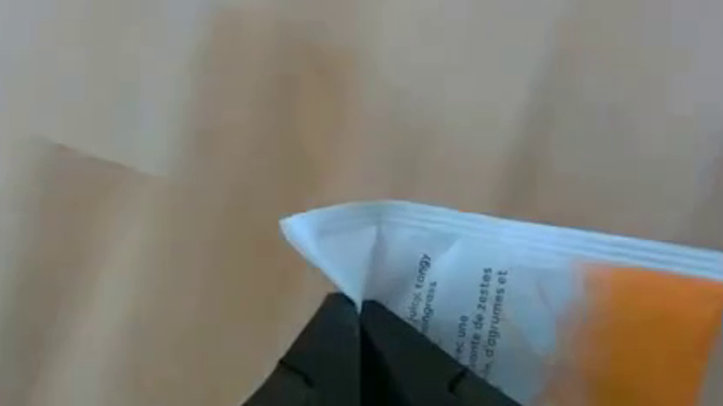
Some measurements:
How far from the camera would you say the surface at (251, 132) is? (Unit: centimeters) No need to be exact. Seen from the camera, the surface at (251, 132) lies at a depth of 15cm.
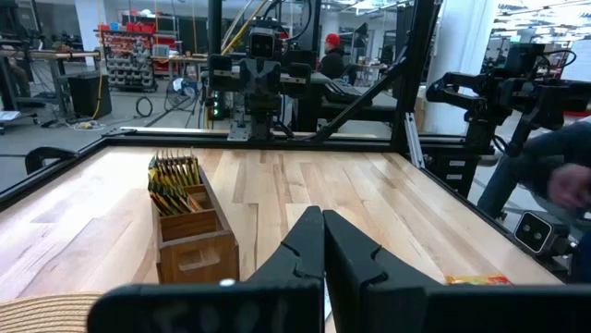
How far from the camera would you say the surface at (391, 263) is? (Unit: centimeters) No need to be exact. Seen from the camera, the surface at (391, 263) lies at a depth of 7cm.
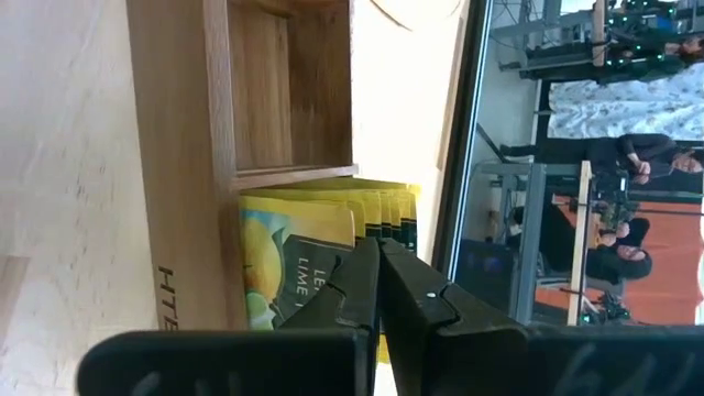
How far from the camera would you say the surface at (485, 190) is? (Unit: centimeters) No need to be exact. Seen from the camera, the surface at (485, 190) lies at a depth of 279cm.
